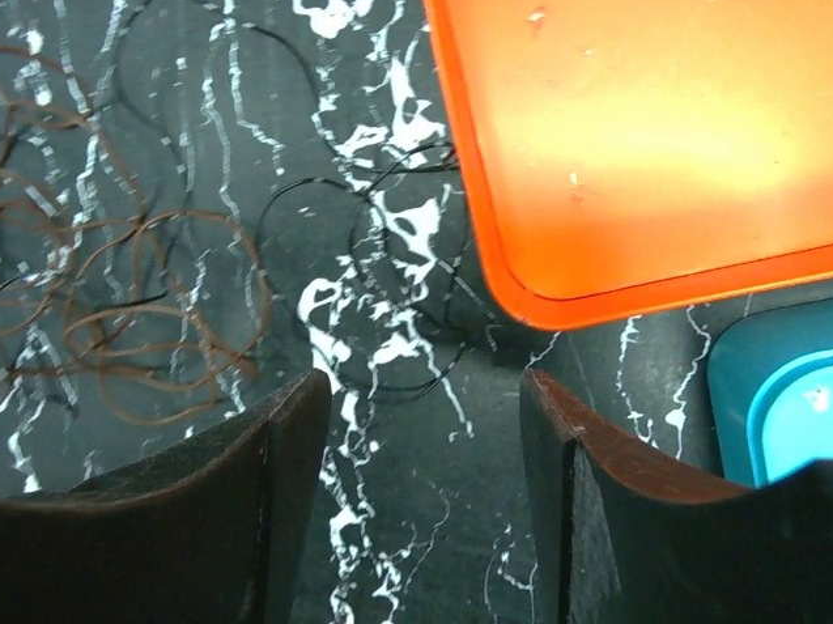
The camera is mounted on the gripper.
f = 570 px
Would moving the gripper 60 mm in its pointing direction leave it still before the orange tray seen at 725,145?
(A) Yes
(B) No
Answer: A
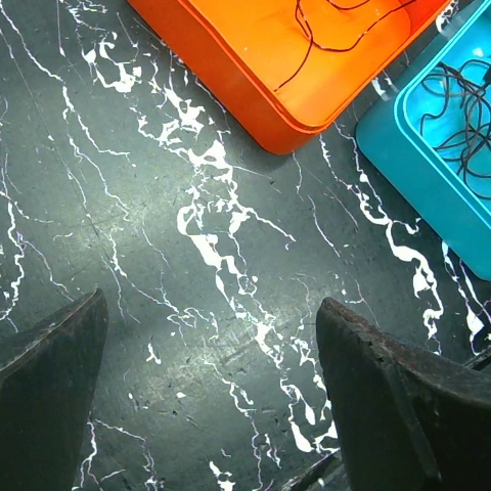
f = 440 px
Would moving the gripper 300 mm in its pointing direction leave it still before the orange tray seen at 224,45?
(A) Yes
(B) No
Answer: B
